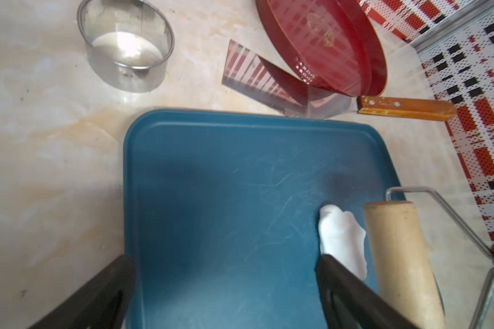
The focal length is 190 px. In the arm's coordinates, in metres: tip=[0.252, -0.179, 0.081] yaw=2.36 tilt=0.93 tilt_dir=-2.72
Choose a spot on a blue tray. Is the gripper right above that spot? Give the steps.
Blue tray: at (232, 180)
Spot straight below the gripper: (184, 256)
Error right in the picture ≈ 0.042 m
Error up in the picture ≈ 0.063 m
Picture right, in the arm's axes = (cos(yaw), sin(yaw)) = (cos(2.36), sin(2.36)) = (-0.710, 0.704)
Picture up, in the arm's axes = (-sin(yaw), cos(yaw)) = (-0.704, -0.710)
Move = error right × picture right + error up × picture up = 0.042 × (-0.710, 0.704) + 0.063 × (-0.704, -0.710) = (-0.074, -0.015) m
Goal = tip + move = (0.252, -0.179) + (-0.074, -0.015) = (0.178, -0.194) m
Distance to move = √((-0.074)² + (-0.015)²) = 0.076 m
Lined up (within 0.02 m)? 0.076 ≥ 0.02, so no
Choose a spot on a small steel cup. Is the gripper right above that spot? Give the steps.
Small steel cup: at (127, 33)
Spot straight below the gripper: (184, 256)
Error right in the picture ≈ -0.074 m
Error up in the picture ≈ 0.192 m
Picture right, in the arm's axes = (cos(yaw), sin(yaw)) = (cos(2.36), sin(2.36)) = (-0.710, 0.704)
Picture up, in the arm's axes = (-sin(yaw), cos(yaw)) = (-0.704, -0.710)
Move = error right × picture right + error up × picture up = -0.074 × (-0.710, 0.704) + 0.192 × (-0.704, -0.710) = (-0.083, -0.188) m
Goal = tip + move = (0.252, -0.179) + (-0.083, -0.188) = (0.169, -0.367) m
Distance to move = √((-0.083)² + (-0.188)²) = 0.206 m
Lined up (within 0.02 m)? 0.206 ≥ 0.02, so no
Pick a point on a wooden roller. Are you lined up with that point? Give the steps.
Wooden roller: at (407, 288)
Spot straight below the gripper: (184, 256)
Error right in the picture ≈ 0.173 m
Error up in the picture ≈ -0.025 m
Picture right, in the arm's axes = (cos(yaw), sin(yaw)) = (cos(2.36), sin(2.36)) = (-0.710, 0.704)
Picture up, in the arm's axes = (-sin(yaw), cos(yaw)) = (-0.704, -0.710)
Move = error right × picture right + error up × picture up = 0.173 × (-0.710, 0.704) + (-0.025) × (-0.704, -0.710) = (-0.105, 0.140) m
Goal = tip + move = (0.252, -0.179) + (-0.105, 0.140) = (0.147, -0.039) m
Distance to move = √((-0.105)² + 0.140²) = 0.175 m
Lined up (within 0.02 m)? 0.175 ≥ 0.02, so no
